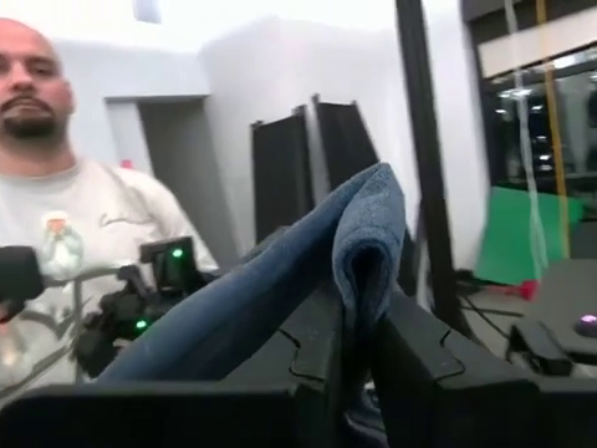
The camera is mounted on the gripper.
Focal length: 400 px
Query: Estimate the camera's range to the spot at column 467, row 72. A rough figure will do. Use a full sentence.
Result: In camera coordinates, the spot at column 467, row 72 has a depth of 362 centimetres.
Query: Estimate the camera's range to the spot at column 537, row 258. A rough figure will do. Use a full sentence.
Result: In camera coordinates, the spot at column 537, row 258 has a depth of 338 centimetres.
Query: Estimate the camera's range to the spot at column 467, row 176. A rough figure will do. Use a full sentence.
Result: In camera coordinates, the spot at column 467, row 176 has a depth of 370 centimetres.
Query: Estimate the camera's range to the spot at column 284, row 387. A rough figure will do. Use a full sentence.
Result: In camera coordinates, the spot at column 284, row 387 has a depth of 4 centimetres.
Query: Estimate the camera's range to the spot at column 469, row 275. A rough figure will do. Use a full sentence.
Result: In camera coordinates, the spot at column 469, row 275 has a depth of 385 centimetres.
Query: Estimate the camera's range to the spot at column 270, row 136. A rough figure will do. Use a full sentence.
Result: In camera coordinates, the spot at column 270, row 136 has a depth of 346 centimetres.
